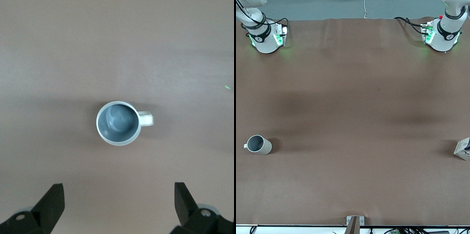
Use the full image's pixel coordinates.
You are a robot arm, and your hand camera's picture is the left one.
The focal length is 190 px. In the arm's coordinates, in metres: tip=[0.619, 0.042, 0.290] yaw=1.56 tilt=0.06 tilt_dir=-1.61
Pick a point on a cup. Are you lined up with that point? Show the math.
Cup: at (118, 124)
Where the gripper would land: (130, 138)
Offset right in the image ≈ -0.032 m
Offset up in the image ≈ 0.014 m
Image right, in the arm's axes = (cos(yaw), sin(yaw)) = (cos(1.56), sin(1.56)) = (0.011, 1.000)
Image up, in the arm's axes = (-sin(yaw), cos(yaw)) = (-1.000, 0.011)
Move = offset right × image right + offset up × image up = -0.032 × (0.011, 1.000) + 0.014 × (-1.000, 0.011) = (-0.014, -0.032) m
Target = tip + move = (0.619, 0.042) + (-0.014, -0.032) = (0.605, 0.010) m
Distance to move = √((-0.014)² + (-0.032)²) = 0.035 m
Lined up (within 0.02 m)? 0.035 ≥ 0.02, so no
